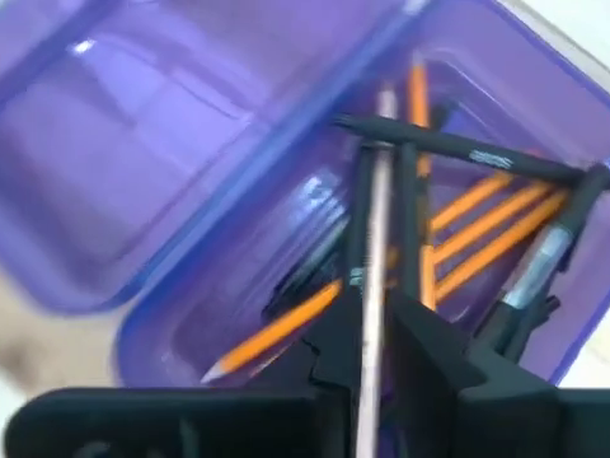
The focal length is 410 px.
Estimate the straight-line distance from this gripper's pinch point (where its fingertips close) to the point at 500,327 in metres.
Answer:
0.079

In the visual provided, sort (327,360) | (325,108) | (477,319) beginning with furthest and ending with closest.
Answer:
(477,319)
(325,108)
(327,360)

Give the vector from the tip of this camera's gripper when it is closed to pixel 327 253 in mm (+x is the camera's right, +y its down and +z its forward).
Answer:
(-9, -8, 74)

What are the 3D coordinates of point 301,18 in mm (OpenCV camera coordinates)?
(-1, -103, 202)

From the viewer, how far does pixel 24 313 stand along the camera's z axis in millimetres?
188

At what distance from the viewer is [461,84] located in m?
0.200

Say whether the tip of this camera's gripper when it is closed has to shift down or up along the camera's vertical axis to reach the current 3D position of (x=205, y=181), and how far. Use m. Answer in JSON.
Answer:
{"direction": "up", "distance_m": 0.041}

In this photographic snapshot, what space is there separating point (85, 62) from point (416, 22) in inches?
6.16

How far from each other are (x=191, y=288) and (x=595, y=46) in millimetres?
245

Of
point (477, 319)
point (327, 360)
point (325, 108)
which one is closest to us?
point (327, 360)

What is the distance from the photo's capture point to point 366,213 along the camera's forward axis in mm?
170

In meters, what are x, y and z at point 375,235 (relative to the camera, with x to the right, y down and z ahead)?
(0.028, 0.003, 0.162)

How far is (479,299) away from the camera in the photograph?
0.186 meters

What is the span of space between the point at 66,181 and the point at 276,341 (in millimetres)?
120

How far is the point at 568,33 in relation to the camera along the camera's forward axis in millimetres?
213

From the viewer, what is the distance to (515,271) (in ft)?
0.548

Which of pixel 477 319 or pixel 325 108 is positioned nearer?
pixel 325 108

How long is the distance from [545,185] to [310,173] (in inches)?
4.39

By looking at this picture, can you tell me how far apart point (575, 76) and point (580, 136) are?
0.028 m

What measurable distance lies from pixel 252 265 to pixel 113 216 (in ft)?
0.214

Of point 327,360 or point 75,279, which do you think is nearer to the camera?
point 327,360

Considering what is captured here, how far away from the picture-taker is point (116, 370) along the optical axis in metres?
0.184

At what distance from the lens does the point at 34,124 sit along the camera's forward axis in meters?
0.200

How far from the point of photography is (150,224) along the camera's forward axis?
0.187 metres

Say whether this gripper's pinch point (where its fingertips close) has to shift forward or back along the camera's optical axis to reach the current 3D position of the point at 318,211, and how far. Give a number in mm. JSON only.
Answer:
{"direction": "forward", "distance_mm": 81}

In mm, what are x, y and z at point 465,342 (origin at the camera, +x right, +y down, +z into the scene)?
(29, 20, 71)

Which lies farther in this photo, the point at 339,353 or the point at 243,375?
the point at 243,375
